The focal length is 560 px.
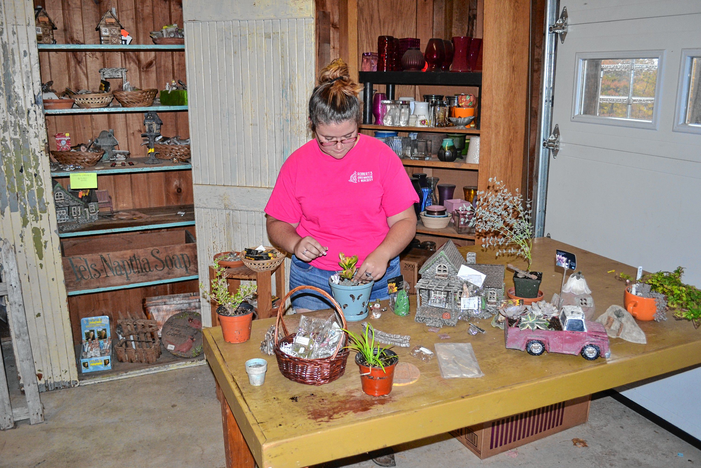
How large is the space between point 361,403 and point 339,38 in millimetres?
2799

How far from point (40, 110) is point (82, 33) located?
92 cm

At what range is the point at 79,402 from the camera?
3.13m

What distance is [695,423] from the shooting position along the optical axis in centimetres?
271

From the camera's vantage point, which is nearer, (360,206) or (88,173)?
(360,206)

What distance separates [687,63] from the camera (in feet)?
8.51

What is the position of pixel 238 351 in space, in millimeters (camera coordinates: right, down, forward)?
(-361, 378, 1798)

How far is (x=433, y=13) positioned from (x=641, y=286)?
270 cm

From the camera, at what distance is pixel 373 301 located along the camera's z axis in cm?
222

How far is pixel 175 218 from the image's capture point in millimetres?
3670

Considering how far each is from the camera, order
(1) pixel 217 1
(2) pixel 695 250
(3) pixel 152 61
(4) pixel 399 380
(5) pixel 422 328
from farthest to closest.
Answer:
(3) pixel 152 61
(1) pixel 217 1
(2) pixel 695 250
(5) pixel 422 328
(4) pixel 399 380

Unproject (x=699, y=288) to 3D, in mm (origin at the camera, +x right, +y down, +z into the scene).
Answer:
(1657, 259, 2646)

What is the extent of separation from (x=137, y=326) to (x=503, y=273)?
2534 mm

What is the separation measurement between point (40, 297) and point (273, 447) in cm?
242

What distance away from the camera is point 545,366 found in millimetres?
1692

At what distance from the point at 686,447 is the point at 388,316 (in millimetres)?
1794

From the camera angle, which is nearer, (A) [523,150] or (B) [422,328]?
(B) [422,328]

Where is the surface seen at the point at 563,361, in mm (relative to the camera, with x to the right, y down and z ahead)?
(659, 394, 1719)

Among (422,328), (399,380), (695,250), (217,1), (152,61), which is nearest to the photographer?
(399,380)

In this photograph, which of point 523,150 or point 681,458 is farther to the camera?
point 523,150

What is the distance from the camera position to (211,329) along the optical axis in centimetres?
198

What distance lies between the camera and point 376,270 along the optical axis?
2037mm

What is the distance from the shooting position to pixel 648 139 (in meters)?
2.81
